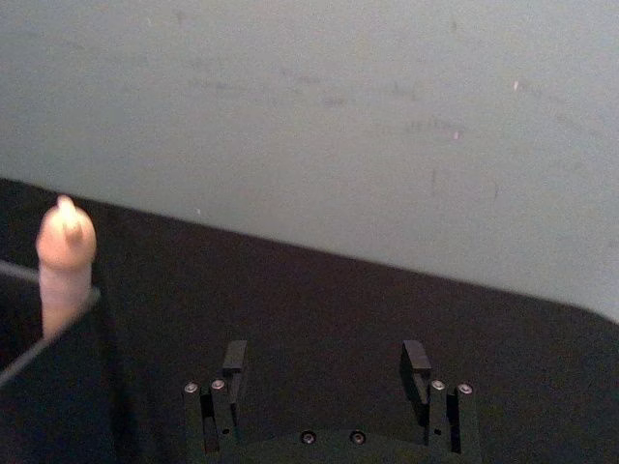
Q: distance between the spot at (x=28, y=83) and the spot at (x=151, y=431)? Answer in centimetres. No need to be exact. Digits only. 40
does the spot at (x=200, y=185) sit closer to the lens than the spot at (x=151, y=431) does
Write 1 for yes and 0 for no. 0
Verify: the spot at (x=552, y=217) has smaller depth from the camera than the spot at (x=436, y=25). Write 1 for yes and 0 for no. 0
